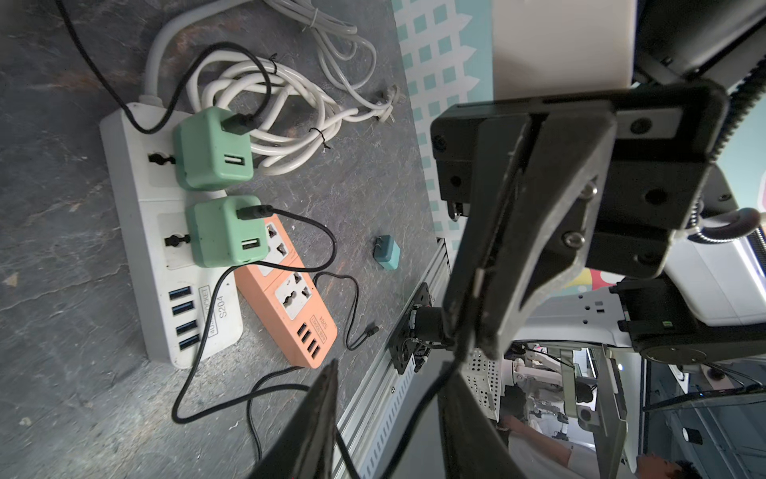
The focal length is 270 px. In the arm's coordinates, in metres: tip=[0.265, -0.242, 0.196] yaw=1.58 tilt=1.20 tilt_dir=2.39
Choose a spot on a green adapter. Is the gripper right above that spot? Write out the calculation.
Green adapter: at (214, 157)
Where the gripper would land: (175, 354)
Gap right in the picture: about -0.021 m, after correcting for the viewing angle (in raw pixels, the point is right of the landing spot)
Gap up in the picture: about 0.105 m
Picture right, in the arm's axes = (cos(yaw), sin(yaw)) = (cos(1.58), sin(1.58)) = (-0.009, 1.000)
Picture up, in the arm's axes = (-sin(yaw), cos(yaw)) = (-1.000, -0.009)
Move = gap right * picture right + gap up * picture up = -0.021 * (-0.009, 1.000) + 0.105 * (-1.000, -0.009) = (-0.105, -0.022) m
Goal = tip + move = (0.265, -0.242) + (-0.105, -0.022) = (0.160, -0.264) m
Distance to move = sqrt((-0.105)^2 + (-0.022)^2) = 0.107 m
Lined up (within 0.02 m)? 0.107 >= 0.02, so no
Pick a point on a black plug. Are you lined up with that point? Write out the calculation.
Black plug: at (251, 212)
Where the gripper would land: (175, 354)
Gap right in the picture: about 0.001 m
Gap up in the picture: about 0.079 m
Picture right, in the arm's axes = (cos(yaw), sin(yaw)) = (cos(1.58), sin(1.58)) = (-0.009, 1.000)
Picture up, in the arm's axes = (-sin(yaw), cos(yaw)) = (-1.000, -0.009)
Move = gap right * picture right + gap up * picture up = 0.001 * (-0.009, 1.000) + 0.079 * (-1.000, -0.009) = (-0.079, 0.000) m
Goal = tip + move = (0.265, -0.242) + (-0.079, 0.000) = (0.186, -0.242) m
Distance to move = sqrt((-0.079)^2 + 0.000^2) = 0.079 m
Lined up (within 0.02 m)? 0.079 >= 0.02, so no
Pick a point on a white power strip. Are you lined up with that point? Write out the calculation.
White power strip: at (174, 286)
Where the gripper would land: (175, 354)
Gap right in the picture: about -0.009 m
Gap up in the picture: about 0.039 m
Picture right, in the arm's axes = (cos(yaw), sin(yaw)) = (cos(1.58), sin(1.58)) = (-0.009, 1.000)
Picture up, in the arm's axes = (-sin(yaw), cos(yaw)) = (-1.000, -0.009)
Move = gap right * picture right + gap up * picture up = -0.009 * (-0.009, 1.000) + 0.039 * (-1.000, -0.009) = (-0.039, -0.009) m
Goal = tip + move = (0.265, -0.242) + (-0.039, -0.009) = (0.226, -0.251) m
Distance to move = sqrt((-0.039)^2 + (-0.009)^2) = 0.040 m
Lined up (within 0.02 m)? 0.040 >= 0.02, so no
